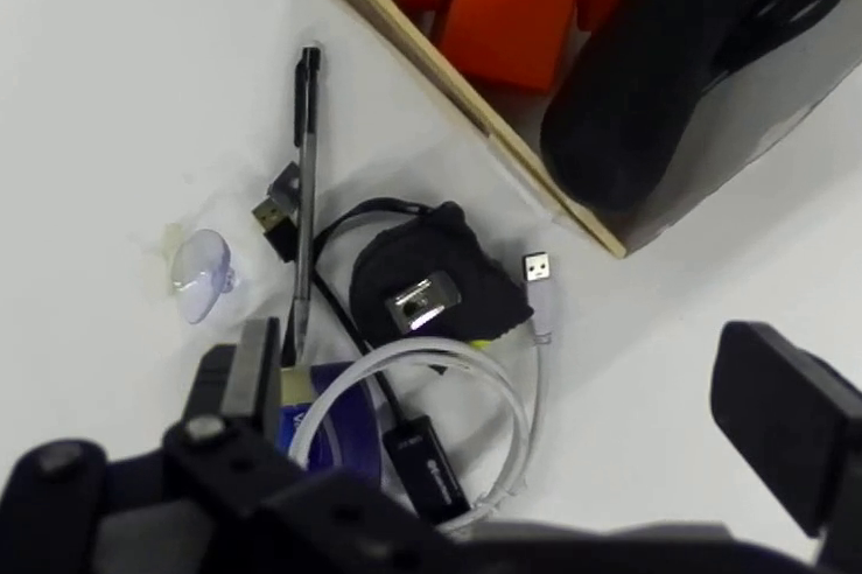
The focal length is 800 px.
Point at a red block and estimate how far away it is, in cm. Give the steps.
Location: (510, 18)
Edge pixels: (446, 4), (566, 38)
Size in the image = sqrt((566 - 446)^2 + (38 - 4)^2) = 125 px
Actual size ≈ 5.1 cm
Distance = focal length * actual size / size in the image = 800 * 5.1 / 125 = 32.6 cm
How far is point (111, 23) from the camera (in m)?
0.374
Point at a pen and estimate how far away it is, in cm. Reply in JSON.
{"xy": [308, 180], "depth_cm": 38.0}
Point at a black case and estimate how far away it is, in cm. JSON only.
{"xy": [670, 28], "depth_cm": 30.2}
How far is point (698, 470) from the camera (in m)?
0.424
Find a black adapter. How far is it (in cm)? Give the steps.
Location: (426, 469)
Edge pixels: (399, 416), (448, 521)
Size in the image = sqrt((448 - 399)^2 + (521 - 416)^2) = 116 px
Actual size ≈ 5.9 cm
Distance = focal length * actual size / size in the image = 800 * 5.9 / 116 = 40.7 cm
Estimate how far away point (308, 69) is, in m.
0.371
